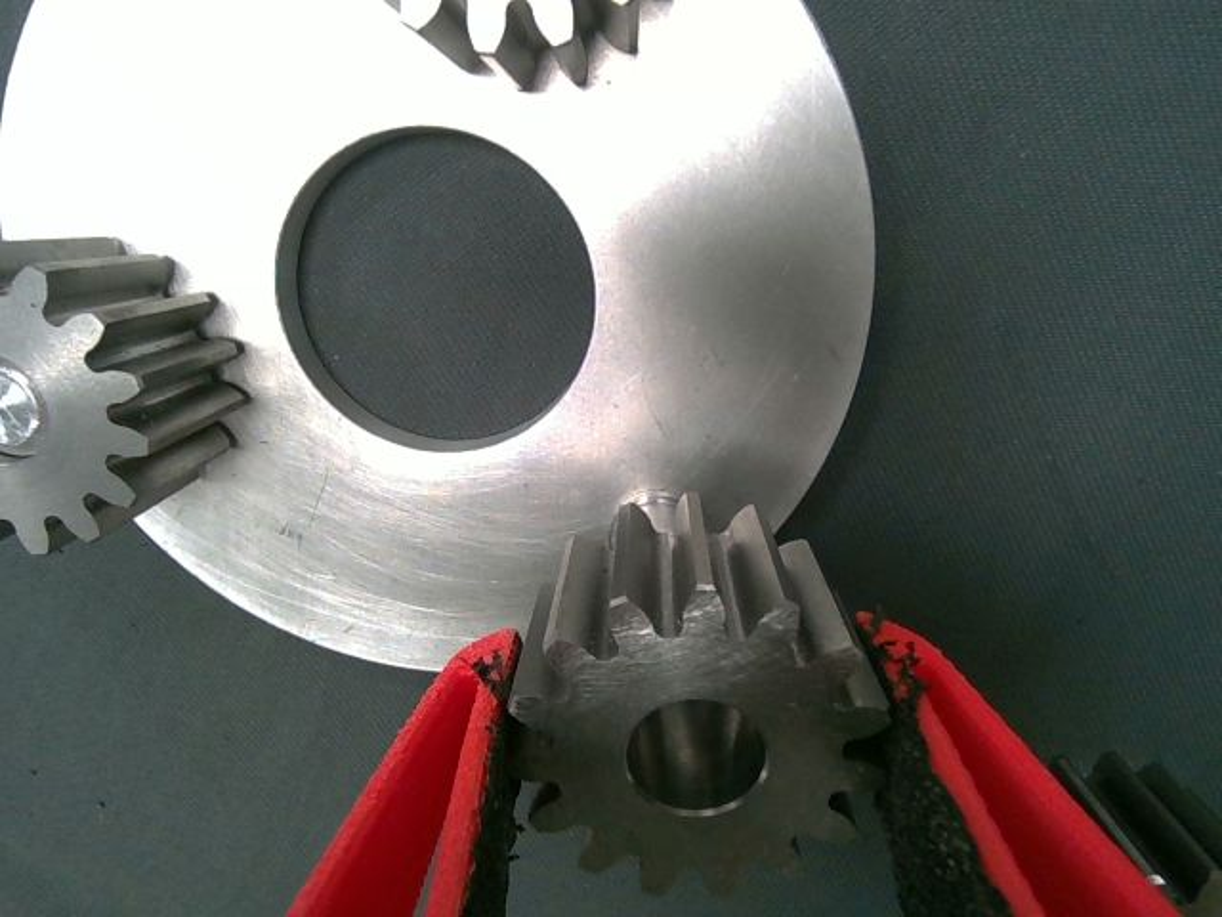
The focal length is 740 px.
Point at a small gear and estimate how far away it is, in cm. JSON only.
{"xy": [117, 400], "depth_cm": 9.2}
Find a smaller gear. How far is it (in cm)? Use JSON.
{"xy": [506, 37], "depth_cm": 8.3}
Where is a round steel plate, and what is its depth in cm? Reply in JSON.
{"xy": [172, 125], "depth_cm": 10.6}
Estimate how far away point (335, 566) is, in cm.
12.9
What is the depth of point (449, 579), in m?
0.129
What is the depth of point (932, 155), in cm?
11.5
